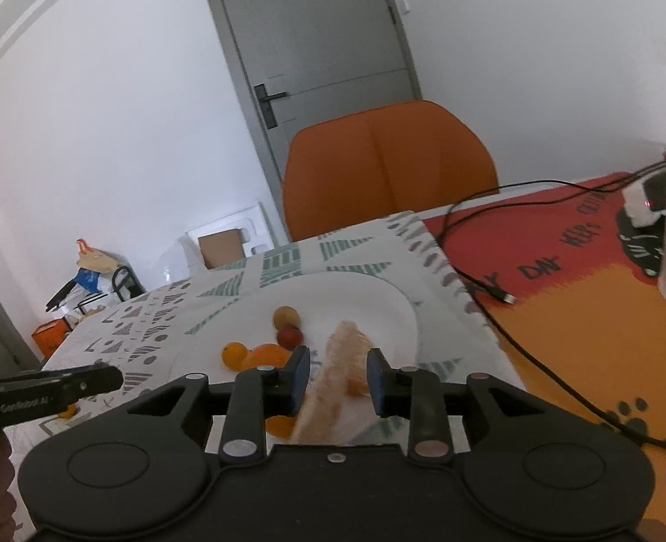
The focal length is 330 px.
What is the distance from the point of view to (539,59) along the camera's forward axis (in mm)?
584

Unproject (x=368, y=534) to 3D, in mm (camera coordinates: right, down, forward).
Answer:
(5, 38, 36)

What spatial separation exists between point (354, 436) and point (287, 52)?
167.4cm

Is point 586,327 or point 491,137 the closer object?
point 586,327

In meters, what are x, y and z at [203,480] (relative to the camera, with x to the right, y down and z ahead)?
(-0.022, 0.036, 0.045)

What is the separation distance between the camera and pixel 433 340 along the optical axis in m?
0.245

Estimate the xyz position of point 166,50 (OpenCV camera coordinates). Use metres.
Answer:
(-0.869, -1.152, 1.253)

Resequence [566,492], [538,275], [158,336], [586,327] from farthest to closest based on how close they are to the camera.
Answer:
[158,336] > [538,275] > [586,327] > [566,492]

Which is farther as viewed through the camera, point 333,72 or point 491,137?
point 333,72

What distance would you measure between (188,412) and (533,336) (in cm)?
25.1

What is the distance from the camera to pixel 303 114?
1492 mm

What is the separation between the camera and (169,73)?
1.320 metres

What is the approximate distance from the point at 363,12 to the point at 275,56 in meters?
0.502

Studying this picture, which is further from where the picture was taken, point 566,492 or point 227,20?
point 227,20

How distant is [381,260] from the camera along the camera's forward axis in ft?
1.266

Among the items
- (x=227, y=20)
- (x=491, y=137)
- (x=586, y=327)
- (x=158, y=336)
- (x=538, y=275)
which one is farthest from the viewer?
(x=227, y=20)

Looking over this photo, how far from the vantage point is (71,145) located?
54.74 inches

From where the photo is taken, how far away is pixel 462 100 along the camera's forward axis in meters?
1.112

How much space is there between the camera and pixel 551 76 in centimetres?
57.9

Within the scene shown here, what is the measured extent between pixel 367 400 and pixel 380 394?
129 millimetres

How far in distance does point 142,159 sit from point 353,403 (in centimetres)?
181.8

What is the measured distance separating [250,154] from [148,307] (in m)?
1.283

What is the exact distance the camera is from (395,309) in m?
0.251
